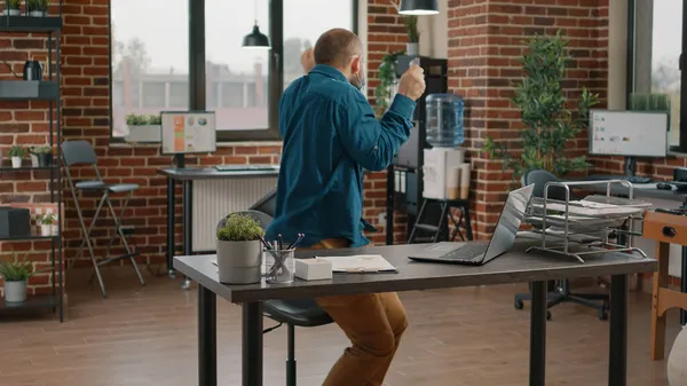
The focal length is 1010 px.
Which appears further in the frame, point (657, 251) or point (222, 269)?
point (657, 251)

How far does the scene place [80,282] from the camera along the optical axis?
755 centimetres

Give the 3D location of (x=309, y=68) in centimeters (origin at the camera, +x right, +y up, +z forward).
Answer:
(-16, 59, 479)

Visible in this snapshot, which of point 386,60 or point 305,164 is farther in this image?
point 386,60

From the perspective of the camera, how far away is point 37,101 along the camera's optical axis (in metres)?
6.35

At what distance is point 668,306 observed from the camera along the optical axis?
5250mm

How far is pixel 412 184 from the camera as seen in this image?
26.1 ft

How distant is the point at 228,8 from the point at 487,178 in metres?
2.61

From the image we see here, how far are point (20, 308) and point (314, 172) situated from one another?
134 inches

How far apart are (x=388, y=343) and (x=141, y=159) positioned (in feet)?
16.3

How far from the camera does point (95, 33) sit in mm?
7773

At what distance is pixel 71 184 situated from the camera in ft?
24.2

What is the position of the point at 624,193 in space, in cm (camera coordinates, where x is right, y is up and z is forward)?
(180, 0, 647)

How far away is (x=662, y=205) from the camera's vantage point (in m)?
6.80

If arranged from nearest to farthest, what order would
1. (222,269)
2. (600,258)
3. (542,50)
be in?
(222,269)
(600,258)
(542,50)

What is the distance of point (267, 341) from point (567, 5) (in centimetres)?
370

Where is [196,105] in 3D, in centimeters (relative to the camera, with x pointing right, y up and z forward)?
(-121, 72, 831)

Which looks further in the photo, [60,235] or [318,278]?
[60,235]

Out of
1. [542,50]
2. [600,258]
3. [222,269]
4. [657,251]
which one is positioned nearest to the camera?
[222,269]

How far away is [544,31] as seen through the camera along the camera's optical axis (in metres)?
7.58

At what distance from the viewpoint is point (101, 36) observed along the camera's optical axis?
7.79m

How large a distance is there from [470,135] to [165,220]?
8.31 ft

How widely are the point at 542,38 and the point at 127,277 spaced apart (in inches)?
142
